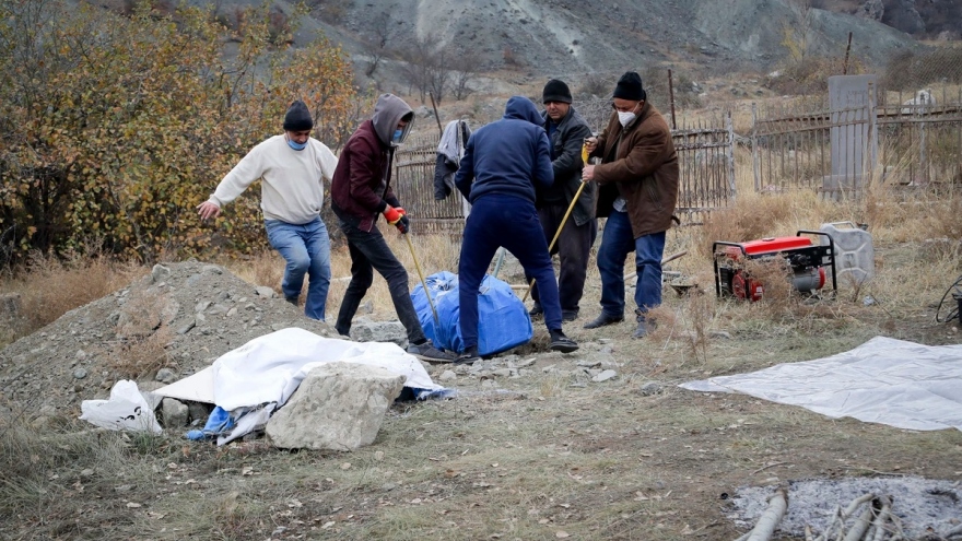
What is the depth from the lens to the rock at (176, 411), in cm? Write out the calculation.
Edge pixels: (170, 397), (170, 428)
True span parallel to the image plane ~ 16.5 cm
Span in the image = 428 - 397 = 31 px
Focal length ~ 1000 px
Depth = focal length * true span / span in the image = 1000 * 16.5 / 31 = 532.3 cm
